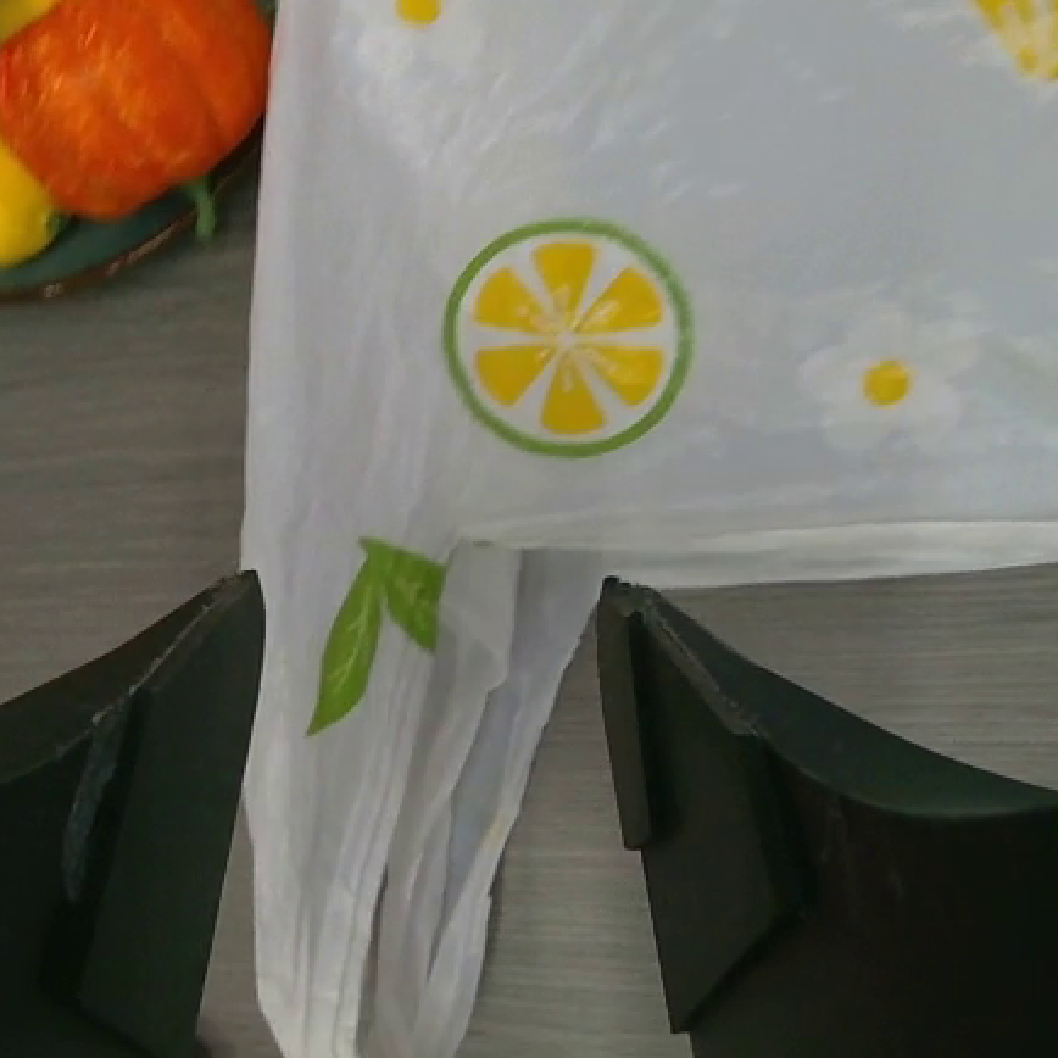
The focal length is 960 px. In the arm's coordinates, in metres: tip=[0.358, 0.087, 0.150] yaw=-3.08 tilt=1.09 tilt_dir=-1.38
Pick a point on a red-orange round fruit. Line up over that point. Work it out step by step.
Red-orange round fruit: pixel (123, 96)
Spot straight below the gripper: (541, 644)
Error right in the image: about -0.091 m
Error up in the image: about 0.131 m
Image right, in the arm's axes = (cos(yaw), sin(yaw)) = (cos(-3.08), sin(-3.08)) = (-0.998, -0.062)
Image up, in the arm's axes = (-sin(yaw), cos(yaw)) = (0.062, -0.998)
Move = error right * image right + error up * image up = -0.091 * (-0.998, -0.062) + 0.131 * (0.062, -0.998) = (0.099, -0.125) m
Goal = tip + move = (0.358, 0.087) + (0.099, -0.125) = (0.457, -0.038) m
Length of the move = sqrt(0.099^2 + (-0.125)^2) = 0.159 m
Already lined up (within 0.02 m)? 0.159 >= 0.02, so no
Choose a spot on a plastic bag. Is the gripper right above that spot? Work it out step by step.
Plastic bag: pixel (720, 247)
Spot straight below the gripper: (541, 644)
Error right in the image: about 0.052 m
Error up in the image: about 0.099 m
Image right, in the arm's axes = (cos(yaw), sin(yaw)) = (cos(-3.08), sin(-3.08)) = (-0.998, -0.062)
Image up, in the arm's axes = (-sin(yaw), cos(yaw)) = (0.062, -0.998)
Move = error right * image right + error up * image up = 0.052 * (-0.998, -0.062) + 0.099 * (0.062, -0.998) = (-0.046, -0.102) m
Goal = tip + move = (0.358, 0.087) + (-0.046, -0.102) = (0.312, -0.015) m
Length of the move = sqrt((-0.046)^2 + (-0.102)^2) = 0.112 m
Lined up (within 0.02 m)? 0.112 >= 0.02, so no
